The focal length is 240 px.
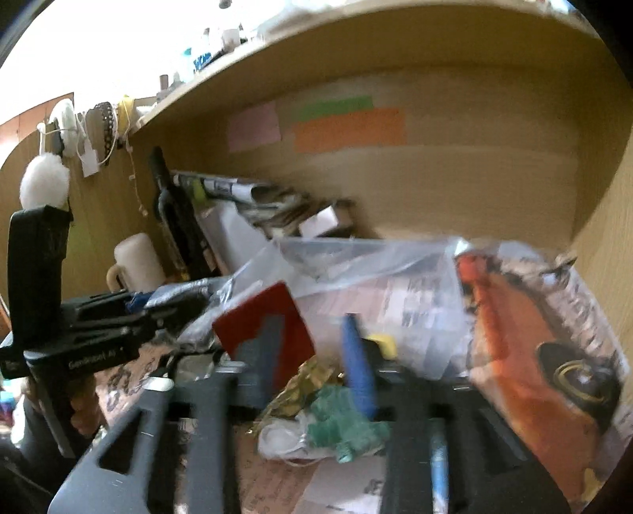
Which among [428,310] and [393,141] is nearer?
[428,310]

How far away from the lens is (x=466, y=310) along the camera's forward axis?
10.51 inches

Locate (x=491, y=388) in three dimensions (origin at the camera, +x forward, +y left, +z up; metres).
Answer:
(0.163, -0.174, -0.122)

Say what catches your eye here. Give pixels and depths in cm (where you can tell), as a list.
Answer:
- red cloth pouch (257, 316)
- white mug (136, 261): 35.5 cm

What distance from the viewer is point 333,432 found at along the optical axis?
125 mm

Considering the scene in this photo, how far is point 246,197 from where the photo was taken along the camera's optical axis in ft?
1.25

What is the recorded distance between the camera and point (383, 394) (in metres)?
0.07

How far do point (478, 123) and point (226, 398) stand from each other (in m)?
0.42

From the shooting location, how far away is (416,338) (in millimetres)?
250

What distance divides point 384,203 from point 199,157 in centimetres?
44.4

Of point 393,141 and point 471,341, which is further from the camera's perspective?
point 393,141

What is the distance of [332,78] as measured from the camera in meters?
0.32

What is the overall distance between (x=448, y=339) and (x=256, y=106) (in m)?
0.51

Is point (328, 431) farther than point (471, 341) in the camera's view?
No

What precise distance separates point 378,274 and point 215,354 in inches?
10.30

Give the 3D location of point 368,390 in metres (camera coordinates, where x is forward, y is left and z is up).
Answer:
(0.071, -0.019, -0.042)

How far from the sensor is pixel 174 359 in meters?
0.22

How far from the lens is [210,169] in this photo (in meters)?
0.56
